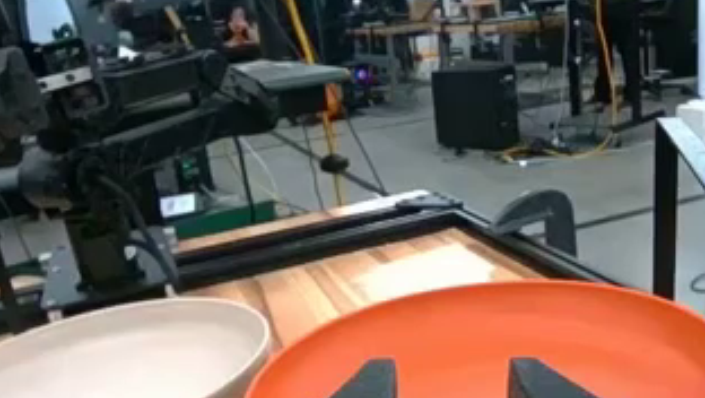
farther from camera: the orange plate seen at column 604, row 358 or the spot at pixel column 407, row 304?
1: the spot at pixel column 407, row 304
2: the orange plate seen at column 604, row 358
Answer: 1
Please report the distance between the lens and the spot at pixel column 500, row 222.
1: 146 centimeters
2: 34 centimeters
3: 17 centimeters
4: 71 centimeters
Answer: 4
which one is more distant the spot at pixel column 285, row 390 or the spot at pixel column 690, row 37
1: the spot at pixel column 285, row 390
2: the spot at pixel column 690, row 37
Answer: 2
